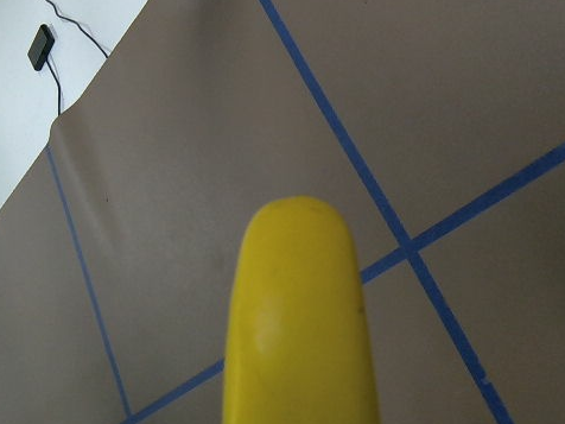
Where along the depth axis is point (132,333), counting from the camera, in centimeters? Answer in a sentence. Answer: I'd say 62.4 cm.
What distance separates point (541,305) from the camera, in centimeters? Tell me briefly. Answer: Roughly 35.5 cm from the viewpoint.
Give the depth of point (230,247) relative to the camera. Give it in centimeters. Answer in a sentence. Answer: It's about 52.9 cm away.
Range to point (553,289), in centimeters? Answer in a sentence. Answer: The depth is 35.1 cm.
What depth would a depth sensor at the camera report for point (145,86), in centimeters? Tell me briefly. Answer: Close to 62.1 cm.
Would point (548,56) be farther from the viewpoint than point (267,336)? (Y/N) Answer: Y
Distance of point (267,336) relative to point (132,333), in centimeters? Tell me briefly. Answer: Close to 53.7 cm.
